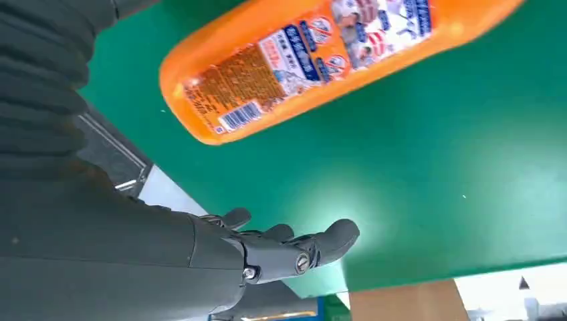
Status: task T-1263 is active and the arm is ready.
Which lies at a shorter distance from the camera: the surface at (258, 47) or the surface at (212, 170)?
The surface at (258, 47).
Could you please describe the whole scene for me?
An orange plastic bottle with a printed label and a barcode lies on its side on a green surface. A dark grey robotic hand and arm reach in from the left side of the view. Past the edge of the green surface, there are a few partly visible items, including something brown near the bottom.
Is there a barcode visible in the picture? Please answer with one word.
Yes
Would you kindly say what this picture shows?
The picture shows a dark robotic hand beside a green surface with an orange labelled bottle lying on it.
Can you tell how far the bottle at pixel (321, 60) is from the camera?
18.9 cm.
Please compare the surface at (416, 192) and the surface at (263, 77) and say which is nearer to the camera.
The surface at (263, 77).
I want the one farther from the camera, the surface at (440, 94) or the surface at (256, 172).
The surface at (256, 172).
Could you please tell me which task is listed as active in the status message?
The active task is T-1263.
